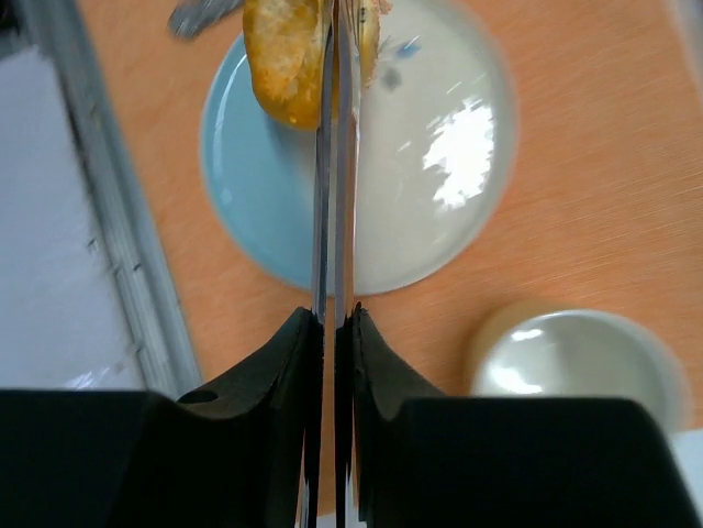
1. Roughly how far is the blue plate @ (253,198) from the point at (200,239) in the actual scene?
(a) 0.051 meters
(b) 0.074 meters
(c) 0.159 meters
(d) 0.109 meters
(a)
2. How much distance separates the camera from the point at (255,56)?
(a) 0.206 meters
(b) 0.046 meters
(c) 0.434 meters
(d) 0.098 meters
(a)
3. What distance is the point at (200,239) from the camera at?
(a) 0.526 meters
(b) 0.311 meters
(b)
4. Give the 3D distance separating the point at (255,56) and the point at (561,33).
(a) 0.107 meters
(b) 0.189 meters
(b)
